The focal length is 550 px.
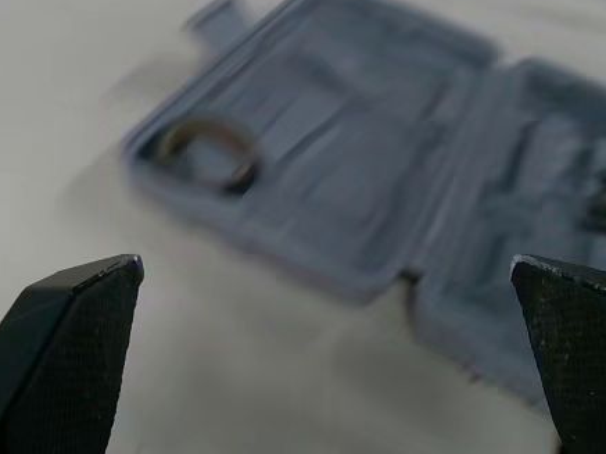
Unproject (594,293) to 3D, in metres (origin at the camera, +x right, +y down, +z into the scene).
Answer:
(0.042, 0.010, 0.080)

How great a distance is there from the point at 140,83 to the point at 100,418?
21.9cm

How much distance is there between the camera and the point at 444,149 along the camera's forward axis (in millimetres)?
264

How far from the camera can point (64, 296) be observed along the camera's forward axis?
73mm

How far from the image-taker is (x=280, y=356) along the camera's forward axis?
0.192m

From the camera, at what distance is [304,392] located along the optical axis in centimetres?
18.5

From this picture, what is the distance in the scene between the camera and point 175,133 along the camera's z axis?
23.8cm

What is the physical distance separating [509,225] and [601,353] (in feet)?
0.579

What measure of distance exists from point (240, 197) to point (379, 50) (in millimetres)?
144

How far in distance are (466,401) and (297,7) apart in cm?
23.5

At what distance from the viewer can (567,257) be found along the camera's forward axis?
9.57 inches

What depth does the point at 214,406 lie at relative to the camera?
0.574 feet

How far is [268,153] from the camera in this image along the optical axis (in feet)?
0.807

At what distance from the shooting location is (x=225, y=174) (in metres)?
0.231

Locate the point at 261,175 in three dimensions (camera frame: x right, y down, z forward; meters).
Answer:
(-0.018, -0.022, 0.237)

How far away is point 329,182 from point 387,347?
0.078 metres

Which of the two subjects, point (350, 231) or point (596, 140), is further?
point (596, 140)

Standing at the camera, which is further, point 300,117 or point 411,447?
point 300,117

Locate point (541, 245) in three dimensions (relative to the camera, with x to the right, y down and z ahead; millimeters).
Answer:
(105, 8, 244)

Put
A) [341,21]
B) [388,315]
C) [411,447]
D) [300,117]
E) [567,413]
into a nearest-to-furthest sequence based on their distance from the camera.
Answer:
[567,413]
[411,447]
[388,315]
[300,117]
[341,21]

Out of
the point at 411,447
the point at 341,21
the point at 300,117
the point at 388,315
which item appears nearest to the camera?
the point at 411,447

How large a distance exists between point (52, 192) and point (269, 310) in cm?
10.0

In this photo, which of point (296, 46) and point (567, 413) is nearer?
point (567, 413)
